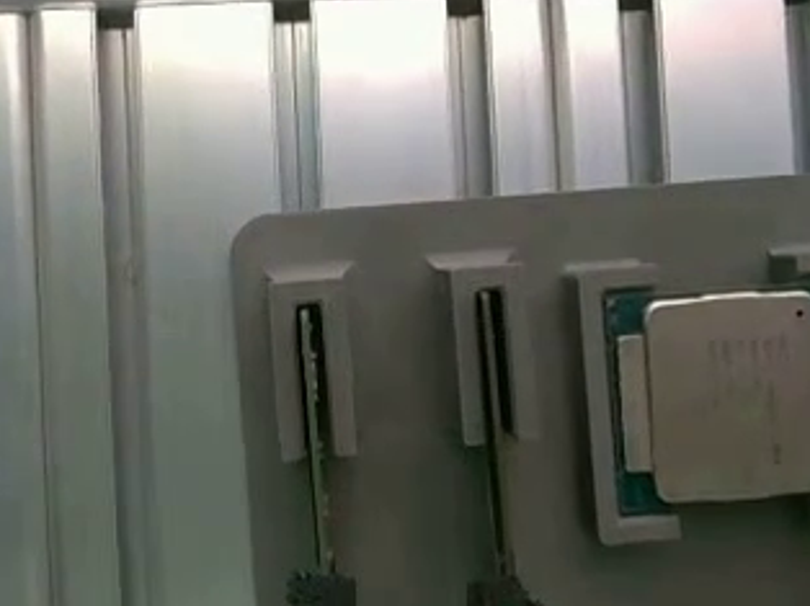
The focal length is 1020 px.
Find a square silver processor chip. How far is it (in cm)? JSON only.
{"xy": [733, 359], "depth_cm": 21.2}
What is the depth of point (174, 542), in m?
0.224
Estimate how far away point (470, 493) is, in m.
0.222
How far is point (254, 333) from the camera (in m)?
0.223
